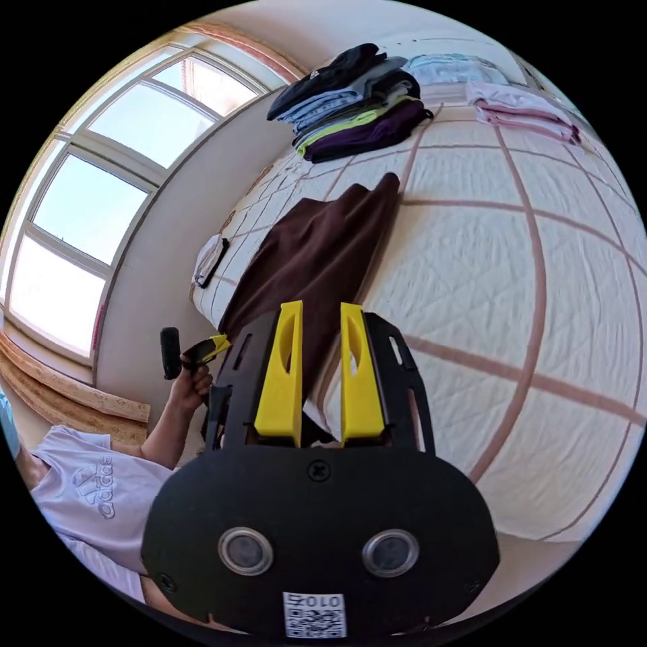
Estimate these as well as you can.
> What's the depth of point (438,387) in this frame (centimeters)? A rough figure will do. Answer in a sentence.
The depth is 14 cm.
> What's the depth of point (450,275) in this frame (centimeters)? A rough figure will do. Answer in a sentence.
The depth is 15 cm.
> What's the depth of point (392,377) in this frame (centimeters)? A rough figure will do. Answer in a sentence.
The depth is 8 cm.
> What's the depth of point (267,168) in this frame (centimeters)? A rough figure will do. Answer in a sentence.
The depth is 95 cm.
